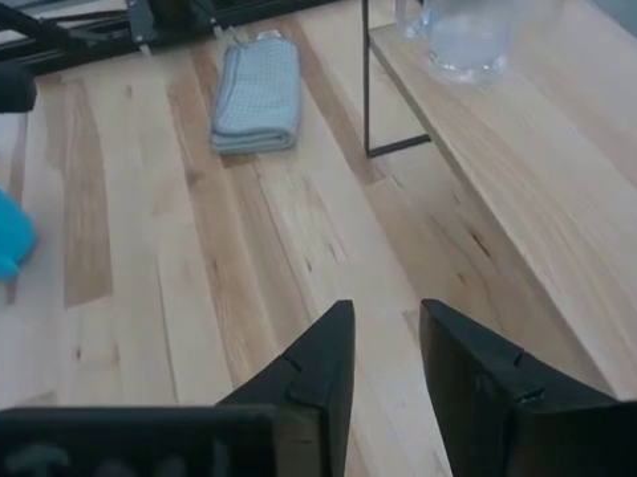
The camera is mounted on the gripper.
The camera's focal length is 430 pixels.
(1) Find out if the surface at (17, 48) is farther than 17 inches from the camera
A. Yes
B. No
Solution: A
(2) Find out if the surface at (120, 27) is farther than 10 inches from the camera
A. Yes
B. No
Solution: A
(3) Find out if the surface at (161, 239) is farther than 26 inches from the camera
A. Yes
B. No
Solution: B
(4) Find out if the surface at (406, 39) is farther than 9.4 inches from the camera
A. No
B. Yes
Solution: B
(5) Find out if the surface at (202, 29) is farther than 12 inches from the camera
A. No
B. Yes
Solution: B
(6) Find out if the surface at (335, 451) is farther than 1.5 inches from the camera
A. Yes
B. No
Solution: A
